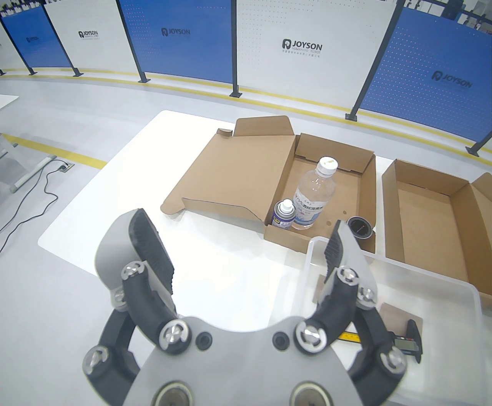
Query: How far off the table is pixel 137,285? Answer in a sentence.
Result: Its height is 30.9 cm.
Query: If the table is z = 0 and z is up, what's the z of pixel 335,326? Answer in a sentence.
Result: Its height is 31.2 cm.
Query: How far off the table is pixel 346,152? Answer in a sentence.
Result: Its height is 5.8 cm.
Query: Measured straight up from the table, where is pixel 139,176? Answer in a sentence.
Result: Its height is 0.0 cm.
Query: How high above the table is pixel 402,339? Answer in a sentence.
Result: Its height is 1.6 cm.
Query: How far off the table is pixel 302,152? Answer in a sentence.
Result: Its height is 2.8 cm.
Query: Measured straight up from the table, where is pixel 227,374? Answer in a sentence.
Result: Its height is 32.0 cm.
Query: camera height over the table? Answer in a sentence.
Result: The camera is at 39.0 cm.
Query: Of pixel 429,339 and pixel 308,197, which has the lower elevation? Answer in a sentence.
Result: Pixel 429,339 is lower.
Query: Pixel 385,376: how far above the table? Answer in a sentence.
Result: Its height is 31.0 cm.
